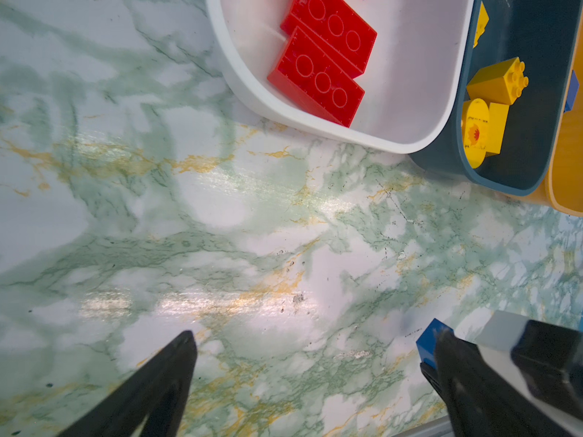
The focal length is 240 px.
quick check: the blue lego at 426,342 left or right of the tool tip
Right

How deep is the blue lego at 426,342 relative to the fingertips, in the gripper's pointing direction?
8.9 centimeters

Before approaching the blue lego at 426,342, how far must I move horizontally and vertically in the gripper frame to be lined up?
10.8 centimeters to the right, 12.7 centimeters down

